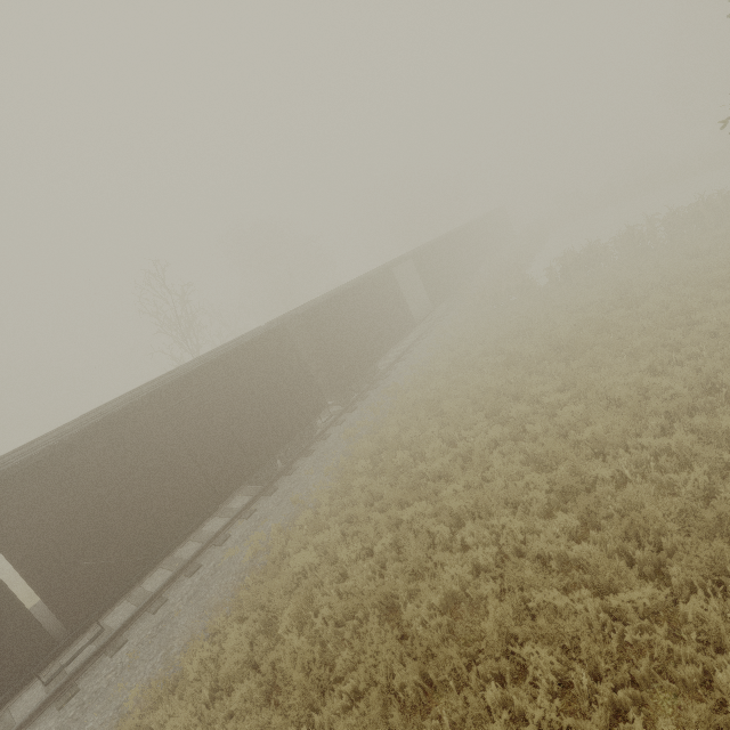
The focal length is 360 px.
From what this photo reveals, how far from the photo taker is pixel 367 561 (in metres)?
7.80

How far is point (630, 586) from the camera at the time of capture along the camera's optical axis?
16.6ft

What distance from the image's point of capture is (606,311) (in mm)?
14547

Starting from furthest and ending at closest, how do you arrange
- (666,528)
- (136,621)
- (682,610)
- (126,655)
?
1. (136,621)
2. (126,655)
3. (666,528)
4. (682,610)

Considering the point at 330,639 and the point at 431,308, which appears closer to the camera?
the point at 330,639

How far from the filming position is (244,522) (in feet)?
36.7

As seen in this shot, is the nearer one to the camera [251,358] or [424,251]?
[251,358]

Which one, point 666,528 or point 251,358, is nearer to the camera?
point 666,528

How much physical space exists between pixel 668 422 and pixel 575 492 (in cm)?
277

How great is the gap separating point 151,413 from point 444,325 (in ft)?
58.8

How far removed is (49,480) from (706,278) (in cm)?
2025

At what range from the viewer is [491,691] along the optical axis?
467 centimetres

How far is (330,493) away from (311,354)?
5.76m

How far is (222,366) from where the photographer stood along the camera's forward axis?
11.3 meters

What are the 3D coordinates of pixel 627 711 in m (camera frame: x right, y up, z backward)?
(3.04, -4.00, -4.22)

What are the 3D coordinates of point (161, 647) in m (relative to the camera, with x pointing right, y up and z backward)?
(-4.50, -6.24, -8.07)

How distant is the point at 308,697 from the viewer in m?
5.62

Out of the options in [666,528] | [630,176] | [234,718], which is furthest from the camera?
[630,176]

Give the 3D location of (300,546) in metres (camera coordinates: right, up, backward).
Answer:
(-1.67, -4.72, -9.48)

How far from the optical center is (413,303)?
28.0m

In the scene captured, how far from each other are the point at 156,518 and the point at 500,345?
13662 millimetres
